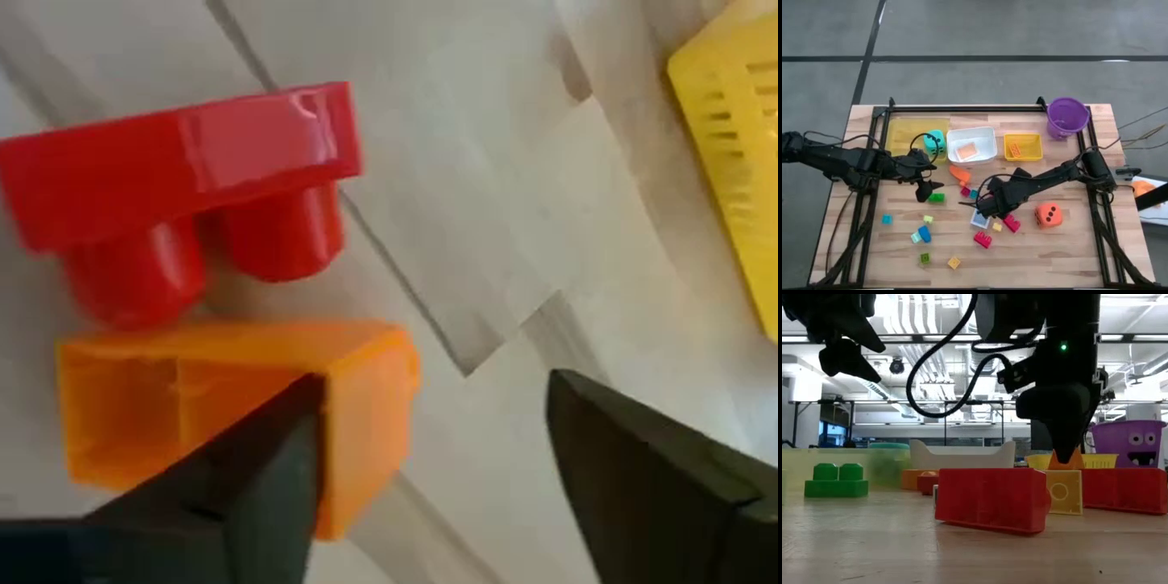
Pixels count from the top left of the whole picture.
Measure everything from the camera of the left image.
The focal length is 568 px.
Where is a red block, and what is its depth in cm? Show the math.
Location: (175, 163)
Edges: (25, 243), (335, 188)
Span in the image = √((335 − 25)² + (243 − 188)²) = 315 px
Actual span ≈ 5.6 cm
Depth = focal length × actual span ÷ span in the image = 568 × 5.6 ÷ 315 = 10.1 cm
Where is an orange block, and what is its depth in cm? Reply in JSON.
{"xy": [348, 388], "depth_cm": 10.1}
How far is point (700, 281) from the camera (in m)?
0.21
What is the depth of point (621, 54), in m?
0.18
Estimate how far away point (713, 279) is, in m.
0.21
